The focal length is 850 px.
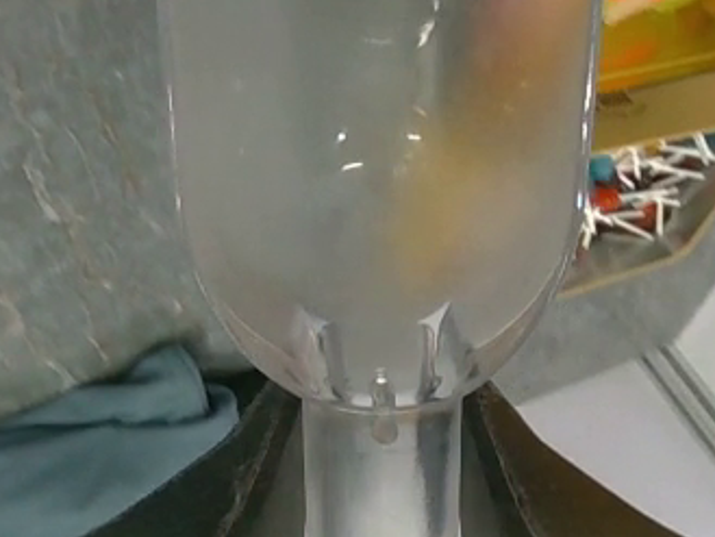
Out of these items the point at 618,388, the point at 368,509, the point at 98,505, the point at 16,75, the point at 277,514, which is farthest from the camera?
the point at 618,388

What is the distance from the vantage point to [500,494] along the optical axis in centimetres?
8.9

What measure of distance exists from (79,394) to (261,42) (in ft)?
1.135

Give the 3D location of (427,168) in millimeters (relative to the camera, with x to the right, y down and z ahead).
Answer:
(9, -13, 113)

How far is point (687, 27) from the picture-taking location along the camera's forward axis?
38.0 centimetres

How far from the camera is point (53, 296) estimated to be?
366 millimetres

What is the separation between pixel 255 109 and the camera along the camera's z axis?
0.365 ft

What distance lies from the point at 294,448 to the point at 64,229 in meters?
0.252

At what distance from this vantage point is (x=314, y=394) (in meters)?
0.120

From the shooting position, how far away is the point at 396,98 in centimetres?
11.1

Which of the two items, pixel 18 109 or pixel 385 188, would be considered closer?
pixel 385 188

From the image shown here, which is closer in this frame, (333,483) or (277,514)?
(277,514)

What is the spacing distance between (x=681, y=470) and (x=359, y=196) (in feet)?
2.385

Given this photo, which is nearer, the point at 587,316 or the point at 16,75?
the point at 16,75

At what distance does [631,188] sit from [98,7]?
1.046ft

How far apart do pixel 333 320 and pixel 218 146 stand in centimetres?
2.8

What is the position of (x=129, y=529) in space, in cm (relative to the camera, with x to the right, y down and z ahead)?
(-2.2, 2.5, 8.1)

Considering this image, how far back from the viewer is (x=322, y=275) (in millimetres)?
115

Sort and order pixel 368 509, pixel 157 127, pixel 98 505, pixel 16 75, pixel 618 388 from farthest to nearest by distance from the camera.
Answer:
pixel 618 388, pixel 98 505, pixel 157 127, pixel 16 75, pixel 368 509

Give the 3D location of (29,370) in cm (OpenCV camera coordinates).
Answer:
(-15.1, 4.7, 39.7)

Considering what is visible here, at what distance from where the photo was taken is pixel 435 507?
124mm

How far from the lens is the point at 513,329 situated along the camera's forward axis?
12.0cm
